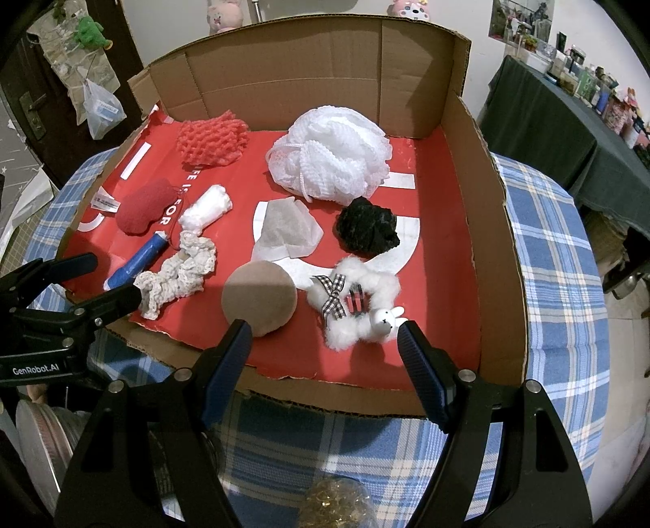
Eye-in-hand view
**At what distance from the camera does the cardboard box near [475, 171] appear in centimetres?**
14.2

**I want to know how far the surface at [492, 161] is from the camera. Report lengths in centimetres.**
11.8

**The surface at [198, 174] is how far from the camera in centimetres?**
25.0

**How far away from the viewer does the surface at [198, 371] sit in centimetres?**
7.1

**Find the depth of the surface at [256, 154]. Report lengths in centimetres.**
25.2

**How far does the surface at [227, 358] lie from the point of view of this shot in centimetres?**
8.2

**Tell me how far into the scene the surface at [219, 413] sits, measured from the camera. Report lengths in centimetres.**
6.6

